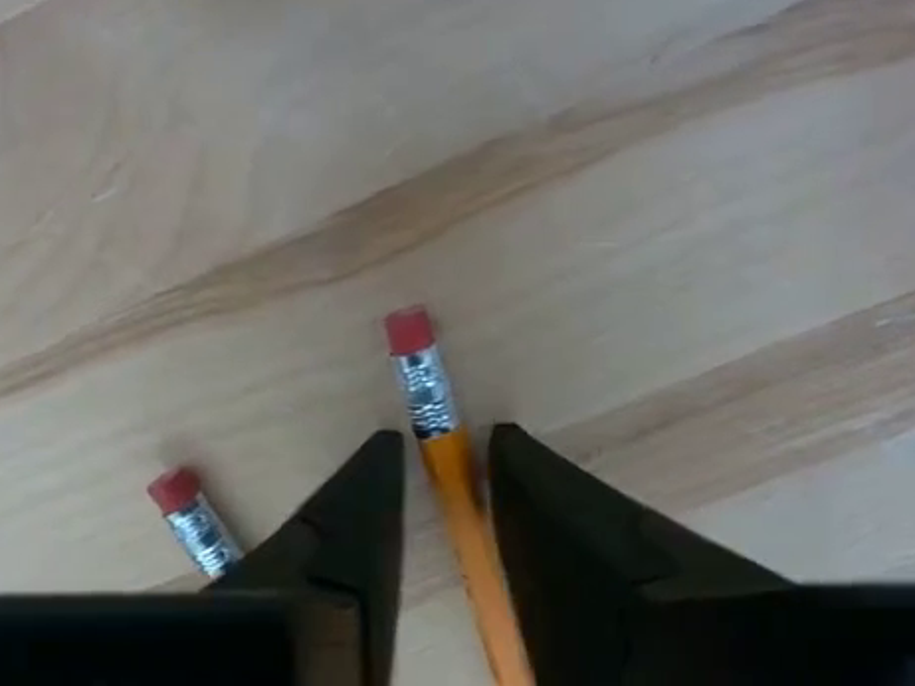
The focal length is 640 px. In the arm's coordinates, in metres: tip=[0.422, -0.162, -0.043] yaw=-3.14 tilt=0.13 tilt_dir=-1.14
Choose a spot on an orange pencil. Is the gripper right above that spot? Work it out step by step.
Orange pencil: at (408, 330)
Going straight down, the gripper lands at: (440, 447)
Gap right in the picture ≈ -0.006 m
Gap up in the picture ≈ 0.022 m
Picture right, in the arm's axes = (cos(yaw), sin(yaw)) = (cos(-3.14), sin(-3.14)) = (-1.000, -0.002)
Picture up, in the arm's axes = (-sin(yaw), cos(yaw)) = (0.002, -1.000)
Move = gap right * picture right + gap up * picture up = -0.006 * (-1.000, -0.002) + 0.022 * (0.002, -1.000) = (0.006, -0.022) m
New position = tip + move = (0.422, -0.162) + (0.006, -0.022) = (0.428, -0.184) m
Distance to move = sqrt(0.006^2 + (-0.022)^2) = 0.023 m
Lined up (within 0.02 m)? 0.023 >= 0.02, so no
